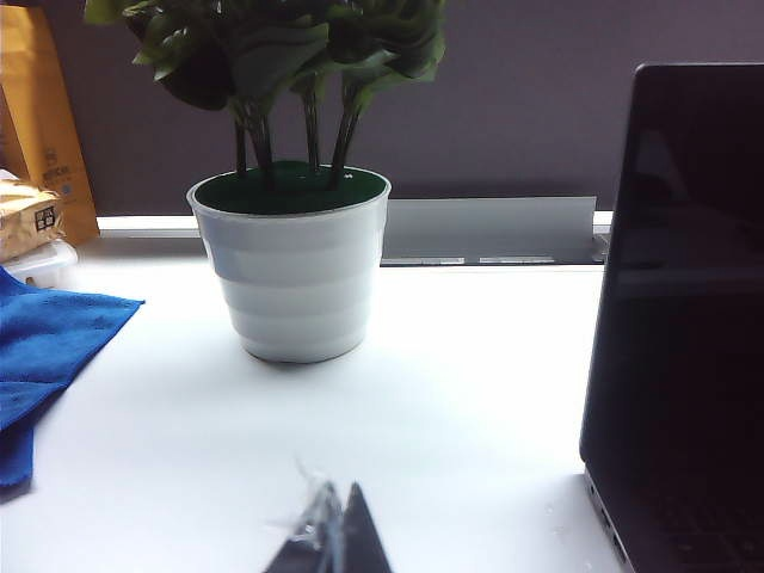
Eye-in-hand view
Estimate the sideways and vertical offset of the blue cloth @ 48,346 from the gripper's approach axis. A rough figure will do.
The alignment correction needed for the blue cloth @ 48,346 in the gripper's frame is 11 inches to the left and 7 inches down.
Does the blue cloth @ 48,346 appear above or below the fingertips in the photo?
In the photo, the blue cloth @ 48,346 is above the fingertips.
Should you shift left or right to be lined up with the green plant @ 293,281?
left
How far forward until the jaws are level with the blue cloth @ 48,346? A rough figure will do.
12 inches in the pointing direction.
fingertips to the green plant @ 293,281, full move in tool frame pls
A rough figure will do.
You'd move 3 inches to the left, 4 inches down and 11 inches forward.
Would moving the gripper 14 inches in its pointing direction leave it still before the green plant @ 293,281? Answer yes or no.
no
